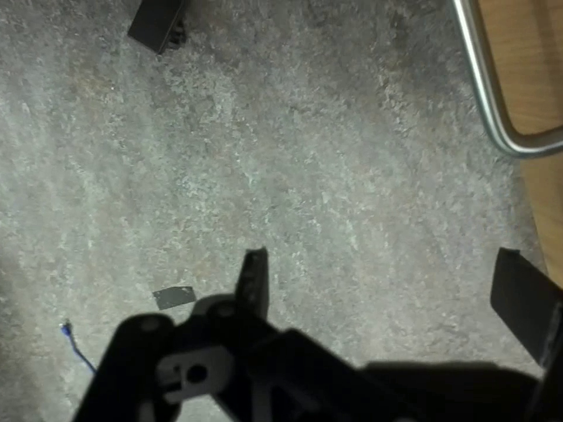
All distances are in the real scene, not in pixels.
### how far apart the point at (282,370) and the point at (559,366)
The distance is about 0.056 meters.

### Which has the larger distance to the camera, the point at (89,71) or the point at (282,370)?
My answer is the point at (89,71).

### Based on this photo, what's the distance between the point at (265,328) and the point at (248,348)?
It's about 0.010 meters.

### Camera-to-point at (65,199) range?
The depth is 0.998 meters.

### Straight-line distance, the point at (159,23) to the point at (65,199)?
About 0.461 meters.

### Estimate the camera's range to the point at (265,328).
Depth: 0.106 meters.

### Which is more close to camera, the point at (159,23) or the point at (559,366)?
Looks like the point at (559,366).

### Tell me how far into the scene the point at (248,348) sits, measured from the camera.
It's 0.097 meters away.

